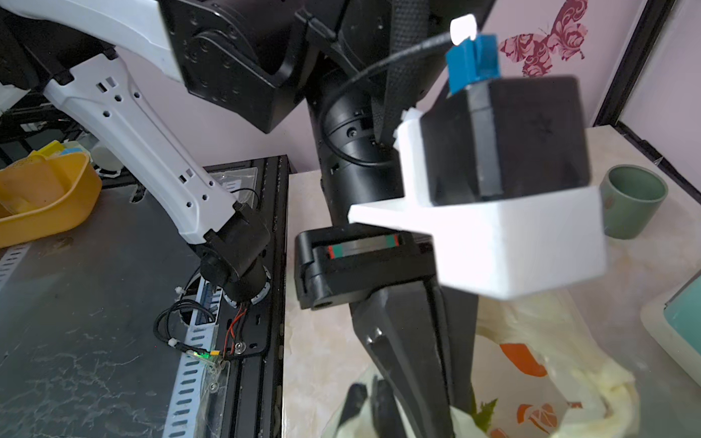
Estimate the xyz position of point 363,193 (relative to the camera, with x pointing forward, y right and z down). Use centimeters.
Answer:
(17.1, 0.7, -1.3)

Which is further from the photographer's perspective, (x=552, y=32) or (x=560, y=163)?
(x=552, y=32)

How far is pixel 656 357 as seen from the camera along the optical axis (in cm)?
40.0

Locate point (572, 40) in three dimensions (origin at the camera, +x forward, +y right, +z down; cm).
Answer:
(63.0, 43.4, -32.5)

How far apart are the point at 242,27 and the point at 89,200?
2.257ft

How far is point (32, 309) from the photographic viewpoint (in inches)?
22.42

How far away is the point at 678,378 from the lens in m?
0.383

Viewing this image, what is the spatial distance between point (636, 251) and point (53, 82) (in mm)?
739

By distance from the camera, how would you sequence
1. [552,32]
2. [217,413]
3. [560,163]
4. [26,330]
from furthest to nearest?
[552,32] > [26,330] > [217,413] > [560,163]

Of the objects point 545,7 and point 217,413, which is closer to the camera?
point 217,413

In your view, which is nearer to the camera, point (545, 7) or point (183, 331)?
point (183, 331)

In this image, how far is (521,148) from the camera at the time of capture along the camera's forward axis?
0.063 meters

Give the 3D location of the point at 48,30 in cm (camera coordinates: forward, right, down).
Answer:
(29.3, -25.2, -14.8)

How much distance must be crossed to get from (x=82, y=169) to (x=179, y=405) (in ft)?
1.611

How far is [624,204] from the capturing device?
0.478m

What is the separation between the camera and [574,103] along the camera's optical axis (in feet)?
0.219

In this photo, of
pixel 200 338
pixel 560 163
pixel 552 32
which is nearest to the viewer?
pixel 560 163

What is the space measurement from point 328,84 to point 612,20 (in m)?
0.714

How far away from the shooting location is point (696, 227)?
1.673ft

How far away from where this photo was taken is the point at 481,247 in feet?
0.222

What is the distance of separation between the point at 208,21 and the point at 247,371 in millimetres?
399

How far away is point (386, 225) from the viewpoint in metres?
0.129

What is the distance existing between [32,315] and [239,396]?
381 millimetres
